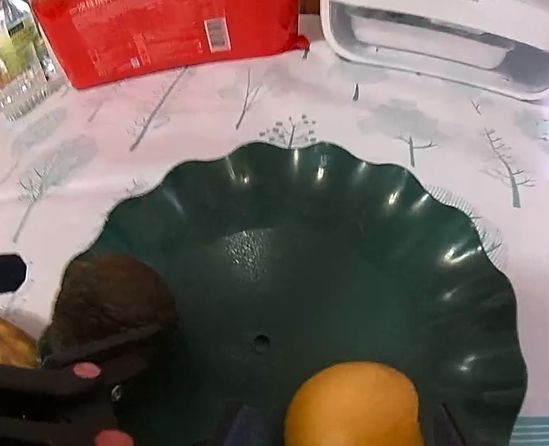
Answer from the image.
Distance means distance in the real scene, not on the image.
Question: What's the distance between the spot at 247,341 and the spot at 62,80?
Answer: 507 mm

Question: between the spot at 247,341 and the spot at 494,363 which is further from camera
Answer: The spot at 247,341

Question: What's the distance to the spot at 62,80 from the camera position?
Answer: 460 mm

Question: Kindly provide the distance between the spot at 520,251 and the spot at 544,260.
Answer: 19 mm

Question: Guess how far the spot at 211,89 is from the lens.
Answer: 348 mm

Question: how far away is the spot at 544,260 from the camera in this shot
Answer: 189 mm

